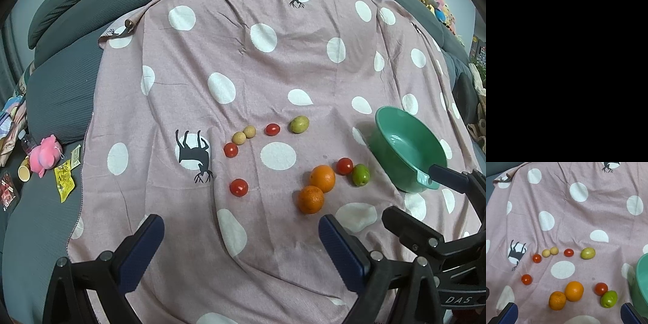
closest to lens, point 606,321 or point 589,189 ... point 606,321
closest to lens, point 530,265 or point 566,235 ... point 530,265
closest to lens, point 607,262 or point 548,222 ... point 607,262
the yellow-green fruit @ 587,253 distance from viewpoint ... 14.4 in
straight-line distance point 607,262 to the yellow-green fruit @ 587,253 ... 2.6 in
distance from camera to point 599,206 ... 16.4 in
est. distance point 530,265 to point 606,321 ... 10.4 in
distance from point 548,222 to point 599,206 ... 7.2 in
